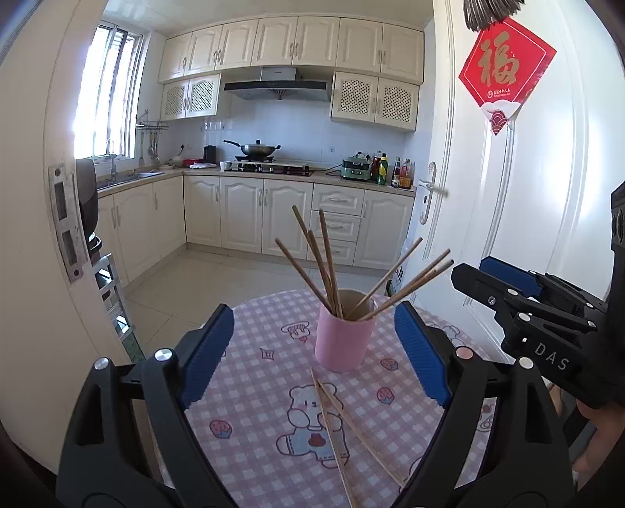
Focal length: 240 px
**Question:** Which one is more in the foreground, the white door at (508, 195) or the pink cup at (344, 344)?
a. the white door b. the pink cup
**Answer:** b. the pink cup

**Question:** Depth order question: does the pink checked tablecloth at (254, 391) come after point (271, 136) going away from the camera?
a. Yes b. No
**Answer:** b. No

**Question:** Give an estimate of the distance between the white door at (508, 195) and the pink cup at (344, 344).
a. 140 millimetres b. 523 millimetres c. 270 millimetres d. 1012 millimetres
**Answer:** b. 523 millimetres

